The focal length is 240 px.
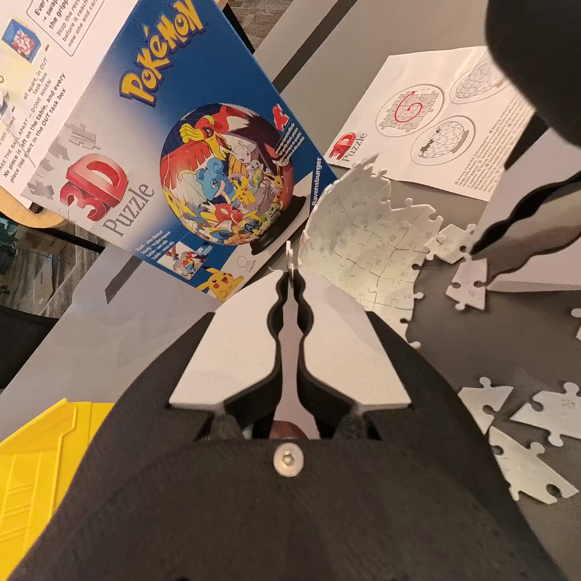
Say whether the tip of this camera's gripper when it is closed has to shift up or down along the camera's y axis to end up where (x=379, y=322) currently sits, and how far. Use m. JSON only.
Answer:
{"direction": "down", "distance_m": 0.022}

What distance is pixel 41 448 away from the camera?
0.342m

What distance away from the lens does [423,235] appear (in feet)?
0.647

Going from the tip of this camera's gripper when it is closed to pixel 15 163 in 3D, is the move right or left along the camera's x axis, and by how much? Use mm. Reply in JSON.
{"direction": "left", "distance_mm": 270}

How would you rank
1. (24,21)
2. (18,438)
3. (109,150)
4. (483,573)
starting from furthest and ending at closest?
(18,438), (24,21), (109,150), (483,573)

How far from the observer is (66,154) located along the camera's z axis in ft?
0.578

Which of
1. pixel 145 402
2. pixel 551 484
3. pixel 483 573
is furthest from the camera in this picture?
pixel 551 484

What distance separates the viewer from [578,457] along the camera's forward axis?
0.439ft

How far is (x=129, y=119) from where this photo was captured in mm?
178

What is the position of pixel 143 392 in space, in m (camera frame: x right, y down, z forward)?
(-0.040, 0.027, 0.066)

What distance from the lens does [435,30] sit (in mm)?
270

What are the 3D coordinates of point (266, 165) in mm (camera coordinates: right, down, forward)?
(-23, -116, 226)

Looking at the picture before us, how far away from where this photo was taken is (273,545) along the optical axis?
3.9cm

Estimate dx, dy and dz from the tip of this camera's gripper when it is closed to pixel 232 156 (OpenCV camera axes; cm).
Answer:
(-5.1, -10.7, 7.0)

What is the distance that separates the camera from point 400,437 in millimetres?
56

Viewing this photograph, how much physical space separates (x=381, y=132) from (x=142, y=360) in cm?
44.8

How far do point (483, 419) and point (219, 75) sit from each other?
30.1 cm

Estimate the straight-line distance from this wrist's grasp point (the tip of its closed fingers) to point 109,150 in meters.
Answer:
0.171

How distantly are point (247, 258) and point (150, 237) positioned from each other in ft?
0.314

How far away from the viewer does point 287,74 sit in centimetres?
40.0

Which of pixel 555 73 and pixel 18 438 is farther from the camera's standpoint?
pixel 18 438

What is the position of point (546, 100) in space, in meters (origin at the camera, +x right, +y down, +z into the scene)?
(0.048, -0.036, 0.046)

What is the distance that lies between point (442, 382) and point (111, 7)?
1.169 ft

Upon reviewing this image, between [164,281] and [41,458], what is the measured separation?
0.300 metres

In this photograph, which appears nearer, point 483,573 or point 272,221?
point 483,573

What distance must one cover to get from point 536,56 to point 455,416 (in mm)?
73
